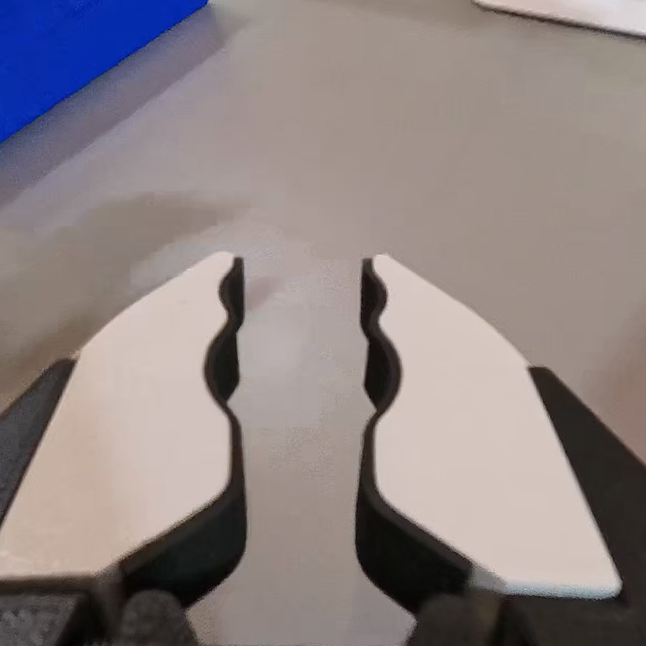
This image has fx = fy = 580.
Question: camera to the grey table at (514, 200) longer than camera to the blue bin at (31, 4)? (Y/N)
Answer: N.

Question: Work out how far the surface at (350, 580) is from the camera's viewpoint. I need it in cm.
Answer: About 21.1 centimeters from the camera.

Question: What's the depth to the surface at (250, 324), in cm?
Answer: It's roughly 29.0 centimeters from the lens.

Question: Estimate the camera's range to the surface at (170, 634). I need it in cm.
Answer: Roughly 5.9 centimeters from the viewpoint.

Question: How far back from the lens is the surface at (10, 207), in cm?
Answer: It's 39.8 centimeters away.

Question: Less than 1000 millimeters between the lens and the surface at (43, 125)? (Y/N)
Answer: Y.

